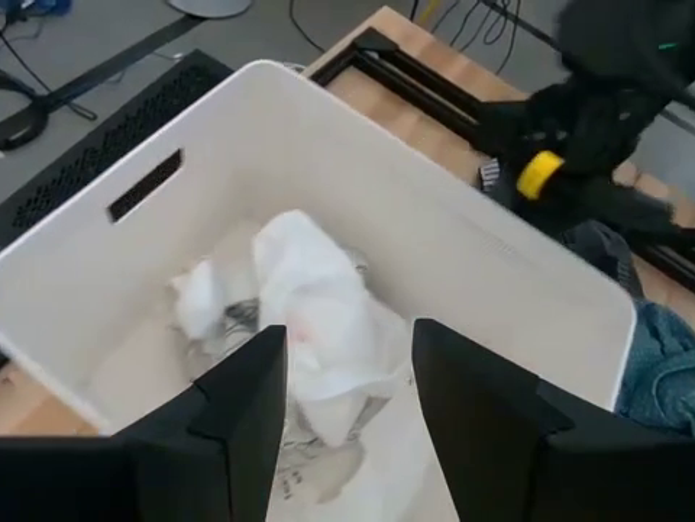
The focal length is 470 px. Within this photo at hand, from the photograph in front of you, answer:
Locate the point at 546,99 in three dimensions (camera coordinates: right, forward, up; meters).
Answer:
(0.135, 0.331, 0.110)

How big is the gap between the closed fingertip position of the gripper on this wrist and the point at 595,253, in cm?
62.1

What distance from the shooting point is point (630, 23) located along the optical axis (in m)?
0.276

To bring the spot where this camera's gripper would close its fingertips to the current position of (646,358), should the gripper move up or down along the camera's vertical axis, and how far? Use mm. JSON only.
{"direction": "down", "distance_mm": 92}

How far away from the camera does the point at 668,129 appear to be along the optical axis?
213.4 cm

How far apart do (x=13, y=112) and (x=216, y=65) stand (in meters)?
0.878

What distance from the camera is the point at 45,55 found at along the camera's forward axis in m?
1.510

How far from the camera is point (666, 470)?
4.2cm

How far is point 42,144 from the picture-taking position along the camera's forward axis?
53.84 inches

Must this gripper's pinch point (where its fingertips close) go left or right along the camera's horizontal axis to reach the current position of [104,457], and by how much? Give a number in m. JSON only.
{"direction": "left", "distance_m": 0.019}

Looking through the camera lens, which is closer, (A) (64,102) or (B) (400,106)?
(B) (400,106)

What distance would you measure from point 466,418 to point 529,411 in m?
0.015

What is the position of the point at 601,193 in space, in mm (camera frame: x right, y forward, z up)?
(168, 325, 45)

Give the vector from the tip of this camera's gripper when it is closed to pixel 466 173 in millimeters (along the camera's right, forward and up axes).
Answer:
(172, 594, 148)

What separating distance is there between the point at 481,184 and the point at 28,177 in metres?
1.295

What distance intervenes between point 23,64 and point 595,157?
1789 millimetres

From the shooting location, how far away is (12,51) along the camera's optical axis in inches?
58.46

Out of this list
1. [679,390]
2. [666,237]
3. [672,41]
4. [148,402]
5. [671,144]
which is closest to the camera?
[672,41]

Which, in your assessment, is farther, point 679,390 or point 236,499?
point 679,390

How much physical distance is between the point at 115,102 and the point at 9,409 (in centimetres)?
137.6

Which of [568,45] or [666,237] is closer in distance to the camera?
[568,45]

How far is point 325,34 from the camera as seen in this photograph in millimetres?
1946

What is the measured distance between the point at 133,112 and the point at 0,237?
1.060 feet

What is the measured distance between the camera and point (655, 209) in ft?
1.041

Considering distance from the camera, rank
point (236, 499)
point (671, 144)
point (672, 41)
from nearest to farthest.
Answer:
1. point (236, 499)
2. point (672, 41)
3. point (671, 144)

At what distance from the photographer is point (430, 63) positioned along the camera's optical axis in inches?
31.47

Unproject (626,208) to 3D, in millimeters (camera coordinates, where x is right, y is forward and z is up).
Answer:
(181, 319, 34)
